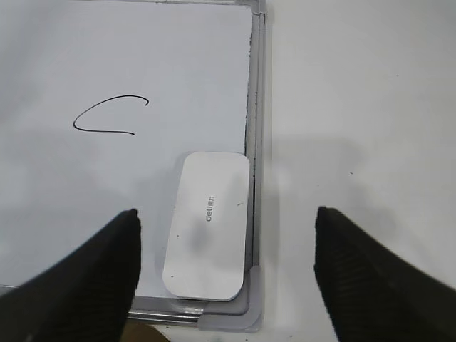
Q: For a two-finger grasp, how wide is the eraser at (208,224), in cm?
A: 6.1 cm.
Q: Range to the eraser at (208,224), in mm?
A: 281 mm.
